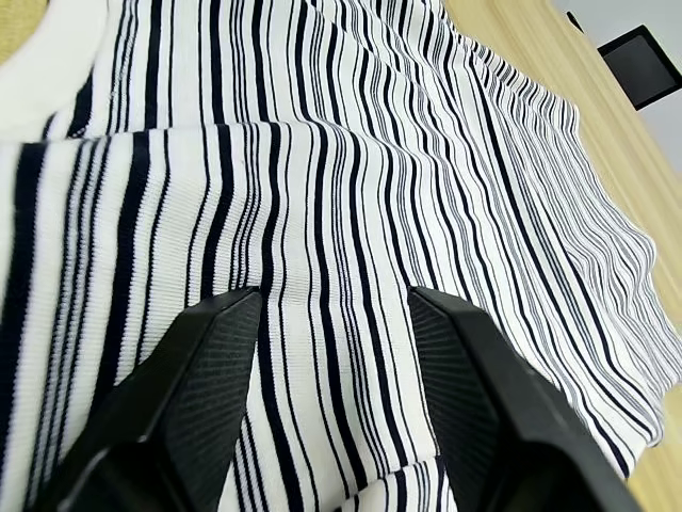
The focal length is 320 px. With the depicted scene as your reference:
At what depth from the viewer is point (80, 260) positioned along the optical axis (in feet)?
0.26

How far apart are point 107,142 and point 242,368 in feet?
0.24

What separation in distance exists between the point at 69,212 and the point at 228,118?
0.06 metres

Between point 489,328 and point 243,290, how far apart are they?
6.1 cm

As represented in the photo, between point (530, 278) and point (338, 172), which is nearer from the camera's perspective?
point (338, 172)

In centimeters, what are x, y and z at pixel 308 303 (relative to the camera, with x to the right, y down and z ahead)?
(-1.0, 0.9, 11.2)

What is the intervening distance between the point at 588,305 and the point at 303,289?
0.20m

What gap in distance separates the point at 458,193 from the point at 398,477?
0.15 metres

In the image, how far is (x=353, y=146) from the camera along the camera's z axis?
5.69 inches

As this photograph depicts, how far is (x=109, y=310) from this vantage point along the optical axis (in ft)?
0.26

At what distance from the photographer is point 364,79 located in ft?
0.59

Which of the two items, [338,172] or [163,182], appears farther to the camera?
[338,172]

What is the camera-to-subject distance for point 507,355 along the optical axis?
6.0 centimetres

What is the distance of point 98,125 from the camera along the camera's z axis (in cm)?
9.3

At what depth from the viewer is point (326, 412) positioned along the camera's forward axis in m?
0.10

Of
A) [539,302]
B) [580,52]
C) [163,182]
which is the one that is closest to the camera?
[163,182]

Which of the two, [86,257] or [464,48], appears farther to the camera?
[464,48]

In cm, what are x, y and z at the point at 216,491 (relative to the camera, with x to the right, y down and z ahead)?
(-2.6, 4.7, 7.1)

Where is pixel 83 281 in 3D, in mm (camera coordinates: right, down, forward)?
(-61, 1, 78)

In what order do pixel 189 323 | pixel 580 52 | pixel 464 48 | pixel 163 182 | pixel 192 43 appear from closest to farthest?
pixel 189 323 → pixel 163 182 → pixel 192 43 → pixel 464 48 → pixel 580 52

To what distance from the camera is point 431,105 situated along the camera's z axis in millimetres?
209

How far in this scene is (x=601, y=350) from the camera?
19.1 centimetres

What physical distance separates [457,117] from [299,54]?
120 millimetres
